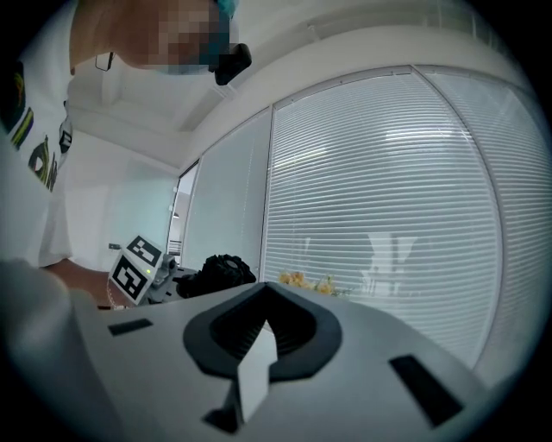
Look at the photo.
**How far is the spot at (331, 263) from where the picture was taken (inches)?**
18.4

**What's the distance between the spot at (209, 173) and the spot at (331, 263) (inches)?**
51.6

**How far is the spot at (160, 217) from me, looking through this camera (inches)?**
65.9

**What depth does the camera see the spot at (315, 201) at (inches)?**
22.0

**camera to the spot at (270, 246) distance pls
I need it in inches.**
25.1

